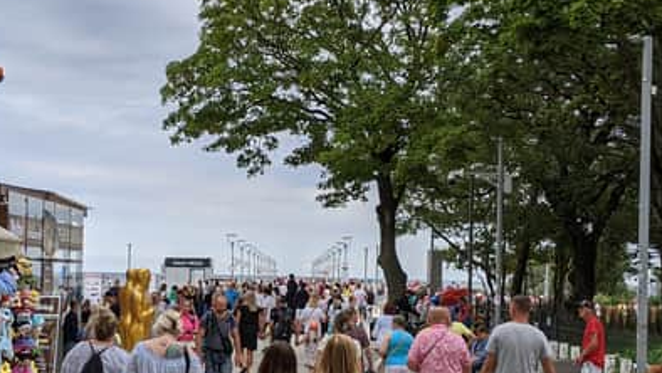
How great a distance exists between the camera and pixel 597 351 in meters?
16.7

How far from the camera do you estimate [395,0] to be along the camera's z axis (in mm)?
41658

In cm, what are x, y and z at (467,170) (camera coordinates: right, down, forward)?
(424, -49, 3741)

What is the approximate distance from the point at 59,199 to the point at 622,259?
42.4 metres

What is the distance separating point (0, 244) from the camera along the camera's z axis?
522 inches

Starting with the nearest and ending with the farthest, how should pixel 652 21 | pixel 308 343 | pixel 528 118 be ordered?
pixel 652 21, pixel 308 343, pixel 528 118

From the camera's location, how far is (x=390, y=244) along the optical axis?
43.0 m

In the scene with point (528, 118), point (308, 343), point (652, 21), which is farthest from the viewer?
point (528, 118)

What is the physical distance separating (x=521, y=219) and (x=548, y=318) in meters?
10.6

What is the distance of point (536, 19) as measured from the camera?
2227 cm

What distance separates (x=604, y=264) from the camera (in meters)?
56.8

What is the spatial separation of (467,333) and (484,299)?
102 feet

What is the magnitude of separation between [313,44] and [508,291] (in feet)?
66.0

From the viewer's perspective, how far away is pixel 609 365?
1861 cm

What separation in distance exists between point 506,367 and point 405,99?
29.1 metres

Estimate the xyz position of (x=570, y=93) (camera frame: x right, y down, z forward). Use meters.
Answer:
(5.82, -2.27, 29.45)

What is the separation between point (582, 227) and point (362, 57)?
9306 millimetres

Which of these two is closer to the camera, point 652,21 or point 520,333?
point 520,333

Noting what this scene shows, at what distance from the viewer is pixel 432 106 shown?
3949 centimetres

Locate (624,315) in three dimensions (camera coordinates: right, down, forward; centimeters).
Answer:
(1267, 557, 5234)

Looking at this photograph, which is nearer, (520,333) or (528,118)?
(520,333)

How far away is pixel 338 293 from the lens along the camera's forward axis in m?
32.2
